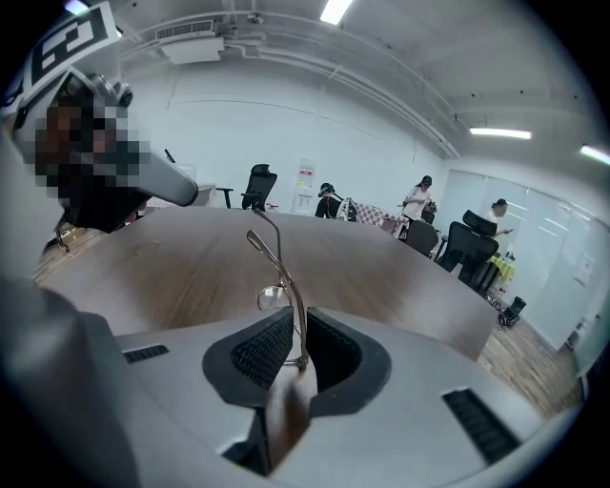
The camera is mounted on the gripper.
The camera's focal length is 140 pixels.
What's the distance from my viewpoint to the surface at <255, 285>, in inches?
The depth is 9.7 inches.
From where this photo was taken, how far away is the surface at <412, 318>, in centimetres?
21.4 centimetres, roughly.
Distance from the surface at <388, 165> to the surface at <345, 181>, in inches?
43.1 inches or so.
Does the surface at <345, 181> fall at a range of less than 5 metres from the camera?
Yes
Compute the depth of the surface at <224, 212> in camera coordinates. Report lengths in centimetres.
About 62.0 centimetres from the camera.
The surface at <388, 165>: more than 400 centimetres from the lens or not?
No
